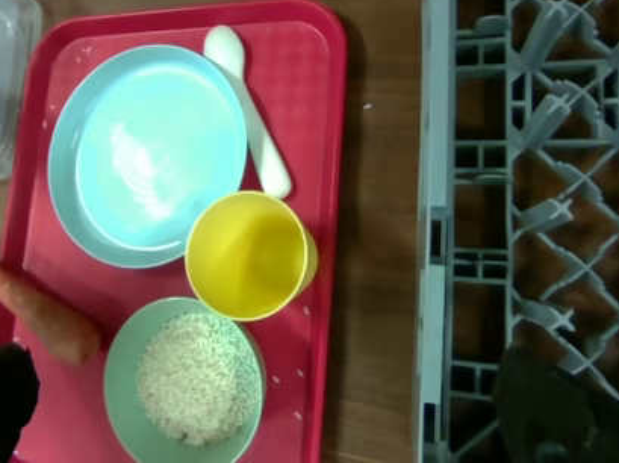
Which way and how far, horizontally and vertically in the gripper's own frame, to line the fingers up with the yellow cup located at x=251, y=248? 0.8cm left and 11.9cm down
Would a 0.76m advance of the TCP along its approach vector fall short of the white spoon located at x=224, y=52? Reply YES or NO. NO
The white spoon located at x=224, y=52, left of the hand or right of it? left
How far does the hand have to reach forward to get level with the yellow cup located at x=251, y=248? 23.9cm
